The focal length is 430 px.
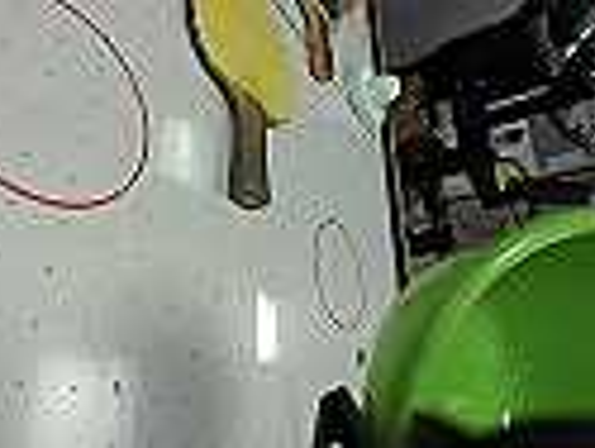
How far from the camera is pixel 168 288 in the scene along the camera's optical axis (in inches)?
10.55

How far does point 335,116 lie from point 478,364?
0.478m

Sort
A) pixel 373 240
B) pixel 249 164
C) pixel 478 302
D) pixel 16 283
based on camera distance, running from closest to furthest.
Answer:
pixel 478 302
pixel 16 283
pixel 249 164
pixel 373 240

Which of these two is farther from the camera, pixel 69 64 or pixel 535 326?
pixel 69 64

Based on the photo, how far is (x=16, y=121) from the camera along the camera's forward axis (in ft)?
0.685

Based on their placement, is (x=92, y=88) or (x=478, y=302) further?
(x=92, y=88)

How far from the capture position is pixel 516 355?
17.2 centimetres

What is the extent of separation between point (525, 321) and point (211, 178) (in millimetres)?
235

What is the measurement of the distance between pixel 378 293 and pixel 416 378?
47.8 cm

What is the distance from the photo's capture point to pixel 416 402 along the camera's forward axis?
11.6 centimetres

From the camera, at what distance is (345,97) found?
655mm

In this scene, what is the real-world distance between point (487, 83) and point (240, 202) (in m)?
2.132

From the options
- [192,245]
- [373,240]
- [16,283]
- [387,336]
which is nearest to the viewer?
[387,336]

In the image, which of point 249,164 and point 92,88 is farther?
point 249,164

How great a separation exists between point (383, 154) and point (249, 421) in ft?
1.810

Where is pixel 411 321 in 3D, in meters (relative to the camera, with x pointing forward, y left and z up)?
(0.122, -0.032, -0.027)

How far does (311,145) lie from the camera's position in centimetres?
50.7

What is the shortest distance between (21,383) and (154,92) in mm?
198

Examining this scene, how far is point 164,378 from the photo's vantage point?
0.818 feet

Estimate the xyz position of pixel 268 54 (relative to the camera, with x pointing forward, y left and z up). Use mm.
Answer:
(442, 29, 174)

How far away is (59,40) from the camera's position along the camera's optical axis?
24.1cm

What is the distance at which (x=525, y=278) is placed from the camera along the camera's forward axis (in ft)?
0.539

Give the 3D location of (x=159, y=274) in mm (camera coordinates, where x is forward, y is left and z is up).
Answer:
(264, 85, -31)
